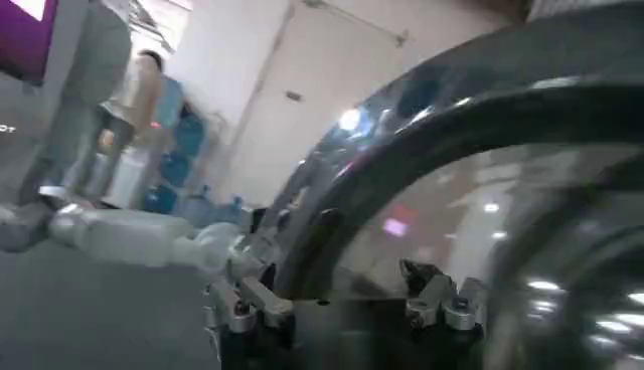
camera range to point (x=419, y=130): 0.154 m
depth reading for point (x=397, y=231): 0.194 m
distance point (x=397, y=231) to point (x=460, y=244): 0.042 m
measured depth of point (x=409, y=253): 0.197 m
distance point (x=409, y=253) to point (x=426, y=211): 0.027 m
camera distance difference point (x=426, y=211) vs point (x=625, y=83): 0.072 m
